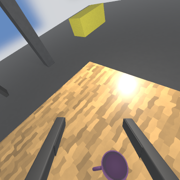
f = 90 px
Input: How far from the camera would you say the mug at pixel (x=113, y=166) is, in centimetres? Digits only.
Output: 34.2
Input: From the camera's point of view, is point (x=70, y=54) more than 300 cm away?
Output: no
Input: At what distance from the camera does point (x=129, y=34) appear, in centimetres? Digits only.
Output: 203.0
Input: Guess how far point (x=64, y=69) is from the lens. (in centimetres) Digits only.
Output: 186.5
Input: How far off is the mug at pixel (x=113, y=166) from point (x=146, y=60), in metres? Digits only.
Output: 1.536
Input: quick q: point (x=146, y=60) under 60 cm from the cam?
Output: no
